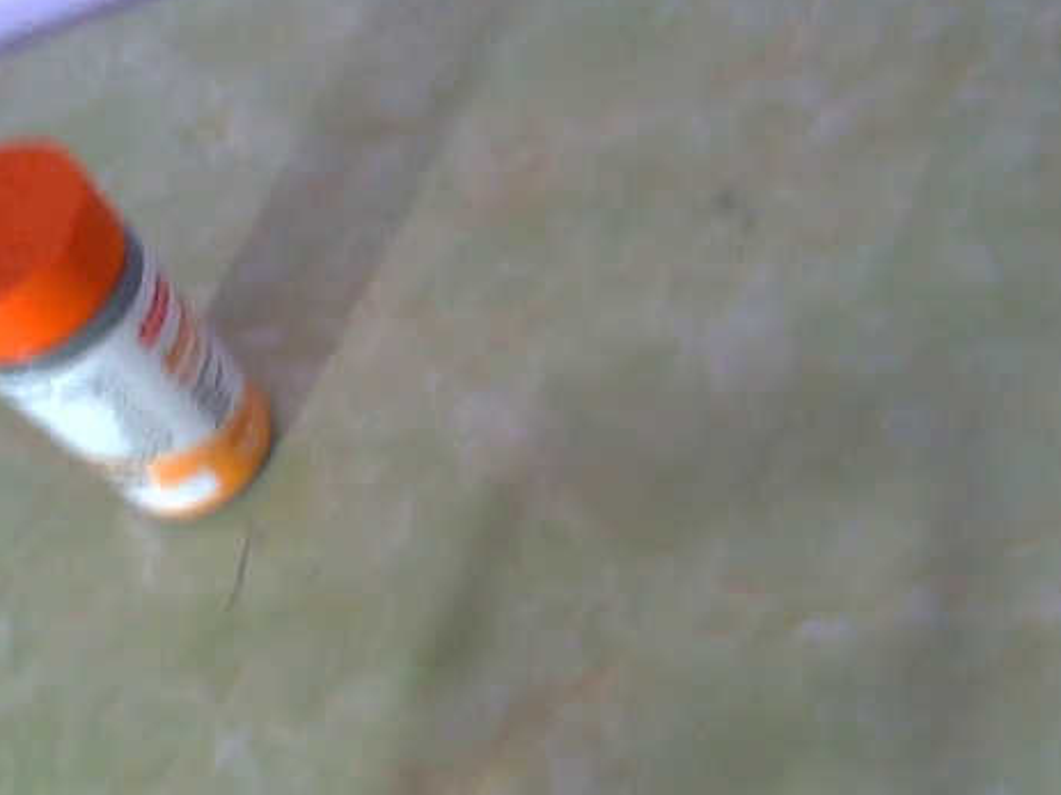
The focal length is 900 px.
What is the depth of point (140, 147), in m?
0.37
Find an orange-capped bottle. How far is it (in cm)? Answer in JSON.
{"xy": [19, 269], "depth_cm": 19.2}
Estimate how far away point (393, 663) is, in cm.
24.9
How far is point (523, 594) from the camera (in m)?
0.25
